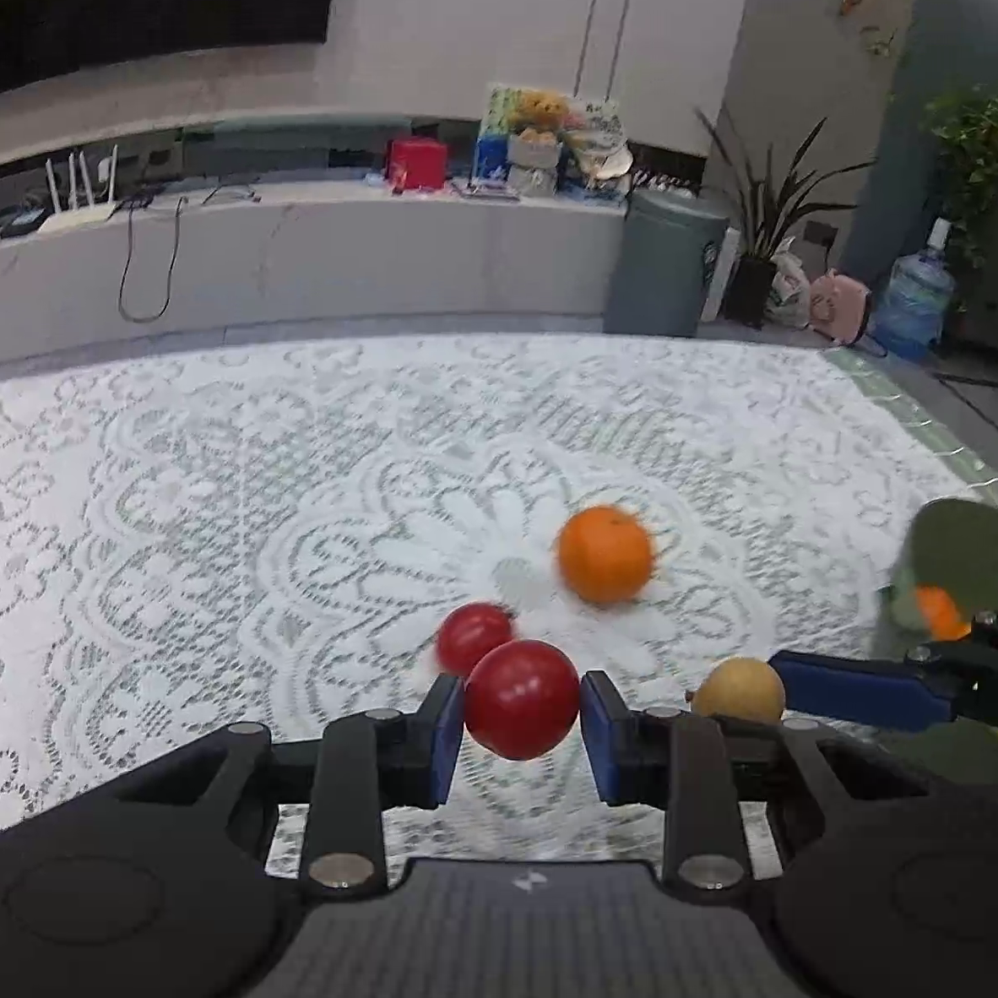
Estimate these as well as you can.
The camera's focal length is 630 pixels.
Question: Judging by the image, how wide do you think the orange is (mm)?
Answer: 46 mm.

Question: For this image, determine the depth of the red tomato. Measure in mm.
Answer: 144 mm.

Question: Can you tell how far the orange is from the camera (mm)?
Answer: 283 mm.

